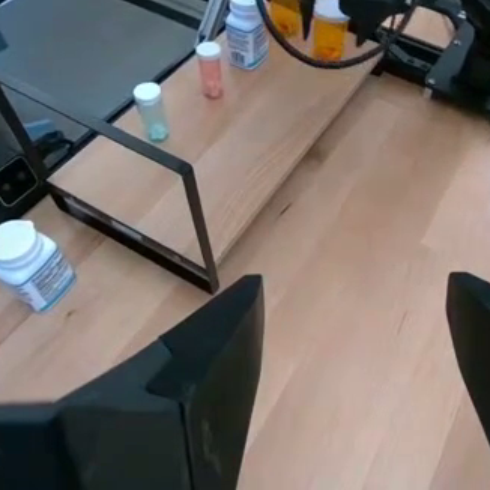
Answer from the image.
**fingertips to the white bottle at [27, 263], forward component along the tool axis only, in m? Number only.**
0.264

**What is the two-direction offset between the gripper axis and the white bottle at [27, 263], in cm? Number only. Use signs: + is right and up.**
-25.3, -12.3

